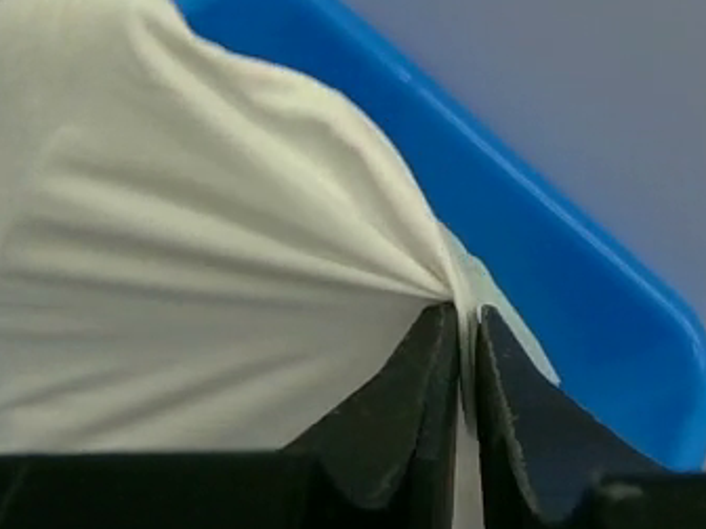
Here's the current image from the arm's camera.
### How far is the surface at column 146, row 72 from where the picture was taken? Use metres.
Close to 0.143 m.

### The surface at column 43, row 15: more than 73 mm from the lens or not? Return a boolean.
true

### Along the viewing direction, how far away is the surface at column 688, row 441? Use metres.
About 0.353 m from the camera.

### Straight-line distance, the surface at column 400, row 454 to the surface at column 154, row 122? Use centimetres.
About 8.6 cm, straight-line.

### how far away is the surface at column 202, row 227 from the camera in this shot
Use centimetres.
Somewhere near 14.9 cm.

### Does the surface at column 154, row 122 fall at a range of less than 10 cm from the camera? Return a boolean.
false

